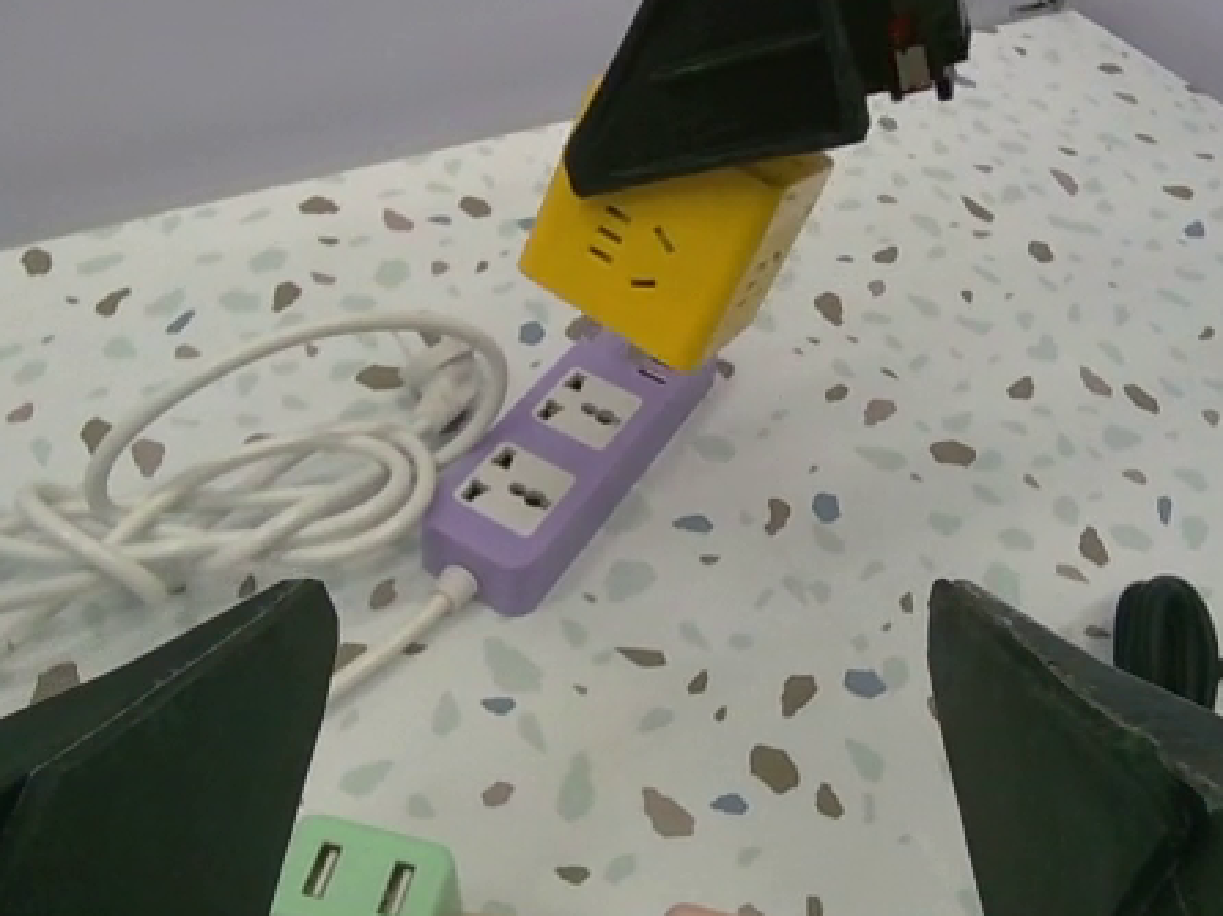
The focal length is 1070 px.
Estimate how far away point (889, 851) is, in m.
0.35
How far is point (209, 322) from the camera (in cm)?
47.0
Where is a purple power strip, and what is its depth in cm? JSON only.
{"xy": [519, 558], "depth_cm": 37.1}
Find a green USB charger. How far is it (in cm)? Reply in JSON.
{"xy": [368, 906], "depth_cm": 24.0}
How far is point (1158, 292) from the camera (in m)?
0.58
